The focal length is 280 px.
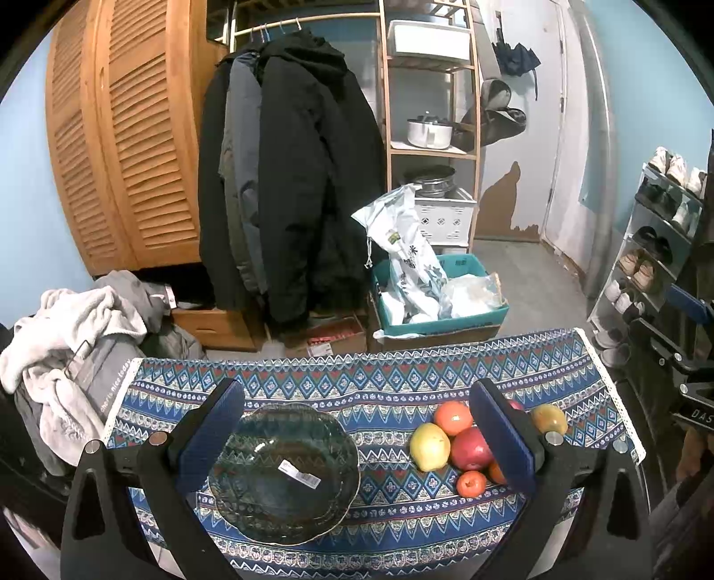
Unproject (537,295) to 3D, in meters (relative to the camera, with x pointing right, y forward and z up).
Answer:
(1.000, 1.264, 0.029)

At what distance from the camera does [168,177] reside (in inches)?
22.81

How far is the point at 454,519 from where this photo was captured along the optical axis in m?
0.29

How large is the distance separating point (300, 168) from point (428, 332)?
1.609 ft

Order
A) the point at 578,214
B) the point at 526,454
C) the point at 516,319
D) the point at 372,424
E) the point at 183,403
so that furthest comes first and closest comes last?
the point at 578,214 → the point at 516,319 → the point at 183,403 → the point at 372,424 → the point at 526,454

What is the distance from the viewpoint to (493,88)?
0.61m

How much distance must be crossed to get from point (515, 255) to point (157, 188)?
1.90 meters

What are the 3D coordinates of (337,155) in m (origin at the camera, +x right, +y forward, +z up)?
(-0.042, 0.580, 0.342)

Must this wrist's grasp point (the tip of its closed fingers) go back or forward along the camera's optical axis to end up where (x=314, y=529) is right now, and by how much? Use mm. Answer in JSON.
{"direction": "forward", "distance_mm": 132}

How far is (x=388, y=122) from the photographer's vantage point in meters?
0.67

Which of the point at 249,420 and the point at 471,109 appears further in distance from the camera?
the point at 471,109

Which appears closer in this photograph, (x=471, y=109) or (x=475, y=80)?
(x=475, y=80)

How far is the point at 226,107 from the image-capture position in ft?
1.59

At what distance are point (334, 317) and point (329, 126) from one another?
64.0cm

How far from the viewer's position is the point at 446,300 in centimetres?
70.2

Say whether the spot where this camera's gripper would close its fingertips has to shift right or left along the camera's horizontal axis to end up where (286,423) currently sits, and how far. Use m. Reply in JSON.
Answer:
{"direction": "left", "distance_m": 0.117}

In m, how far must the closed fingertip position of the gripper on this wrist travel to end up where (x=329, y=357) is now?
0.42

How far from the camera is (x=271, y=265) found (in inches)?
24.66

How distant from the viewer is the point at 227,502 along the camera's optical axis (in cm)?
30.0

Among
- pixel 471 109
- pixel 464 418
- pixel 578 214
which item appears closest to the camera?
pixel 464 418

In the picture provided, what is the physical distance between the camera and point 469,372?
0.50 m

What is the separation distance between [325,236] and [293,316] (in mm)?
232

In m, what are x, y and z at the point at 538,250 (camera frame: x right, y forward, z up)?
(1.311, 1.621, 0.361)

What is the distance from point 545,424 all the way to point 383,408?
298 mm

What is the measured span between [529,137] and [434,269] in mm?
1359

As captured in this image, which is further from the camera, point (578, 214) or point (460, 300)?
point (578, 214)

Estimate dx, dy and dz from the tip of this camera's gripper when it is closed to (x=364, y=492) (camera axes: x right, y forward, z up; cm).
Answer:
(1.3, 19.6, -24.3)
